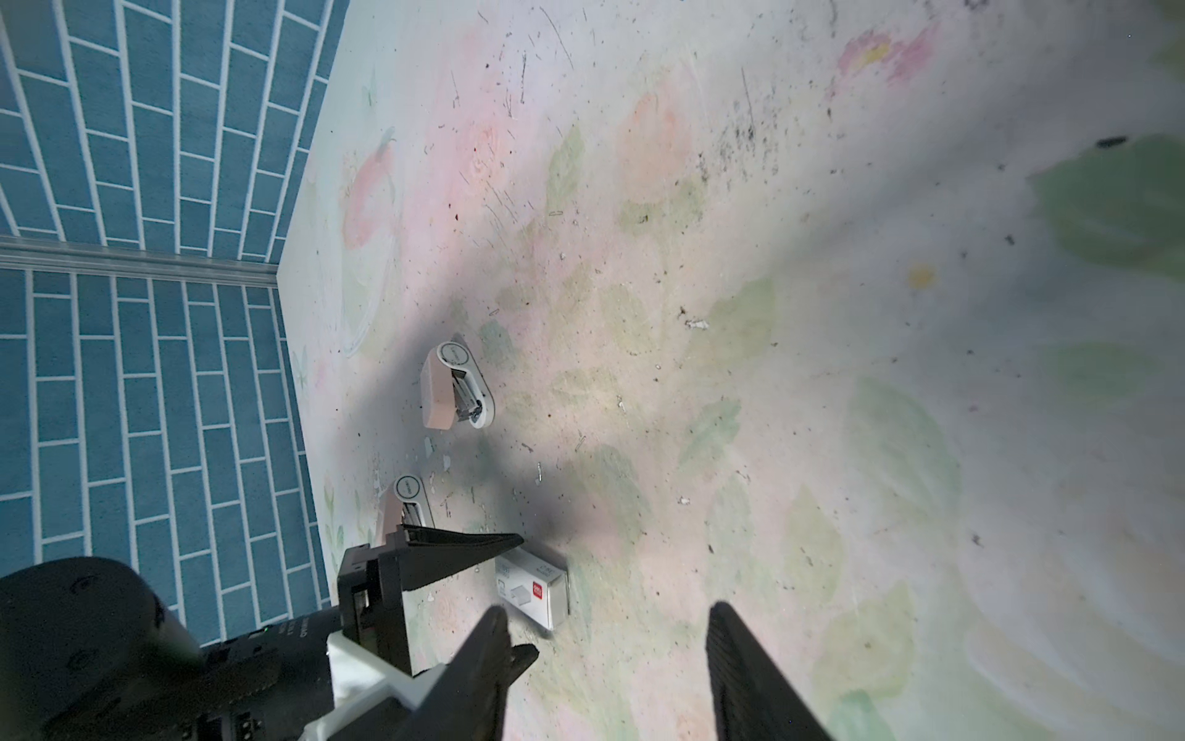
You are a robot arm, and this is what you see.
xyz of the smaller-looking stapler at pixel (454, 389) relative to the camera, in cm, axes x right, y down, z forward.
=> (-10.8, 0.2, 30.6)
